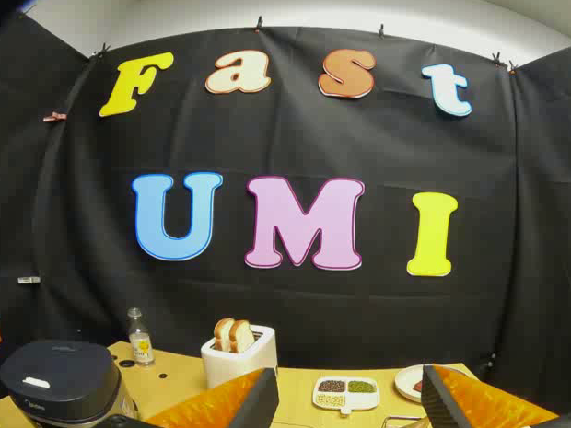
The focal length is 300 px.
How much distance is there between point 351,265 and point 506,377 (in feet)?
2.593

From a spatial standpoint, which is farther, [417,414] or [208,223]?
[208,223]

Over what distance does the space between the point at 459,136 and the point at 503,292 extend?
2.294 ft

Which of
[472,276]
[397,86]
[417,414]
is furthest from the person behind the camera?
[397,86]

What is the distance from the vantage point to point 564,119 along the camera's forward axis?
69.0 centimetres

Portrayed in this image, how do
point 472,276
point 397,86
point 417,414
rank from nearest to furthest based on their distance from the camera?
point 417,414, point 472,276, point 397,86

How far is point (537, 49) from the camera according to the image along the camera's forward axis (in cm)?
99.3

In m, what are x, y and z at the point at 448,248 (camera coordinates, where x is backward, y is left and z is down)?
(-0.873, -0.537, 0.127)

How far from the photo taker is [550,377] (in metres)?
0.518

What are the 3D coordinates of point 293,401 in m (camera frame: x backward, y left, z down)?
(-0.565, 0.007, 0.493)

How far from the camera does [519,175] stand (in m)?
0.899

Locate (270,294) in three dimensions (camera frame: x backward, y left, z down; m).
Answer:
(-0.878, 0.053, 0.278)

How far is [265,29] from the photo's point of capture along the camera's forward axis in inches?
40.32

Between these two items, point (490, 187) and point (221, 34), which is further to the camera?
point (221, 34)

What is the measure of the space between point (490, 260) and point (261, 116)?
99.2cm

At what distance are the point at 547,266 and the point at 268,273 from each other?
0.950 meters

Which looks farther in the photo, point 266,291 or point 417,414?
point 266,291

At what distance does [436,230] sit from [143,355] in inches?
40.37

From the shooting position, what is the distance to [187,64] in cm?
99.8

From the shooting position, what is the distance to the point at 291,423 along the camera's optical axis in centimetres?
47.1

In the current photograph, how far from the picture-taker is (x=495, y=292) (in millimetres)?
838

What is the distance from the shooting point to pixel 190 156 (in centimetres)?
94.9

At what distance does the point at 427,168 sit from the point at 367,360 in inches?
30.29
